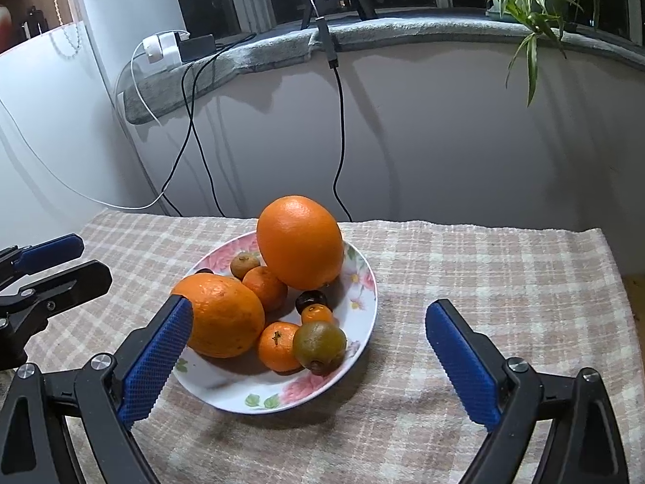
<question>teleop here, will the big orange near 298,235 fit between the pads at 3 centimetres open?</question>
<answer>no</answer>
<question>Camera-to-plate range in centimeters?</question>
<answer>18.8 centimetres</answer>
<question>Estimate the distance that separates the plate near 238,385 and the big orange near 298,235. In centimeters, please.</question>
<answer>12.0 centimetres</answer>
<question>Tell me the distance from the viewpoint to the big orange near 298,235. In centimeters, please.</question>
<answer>21.5 centimetres</answer>
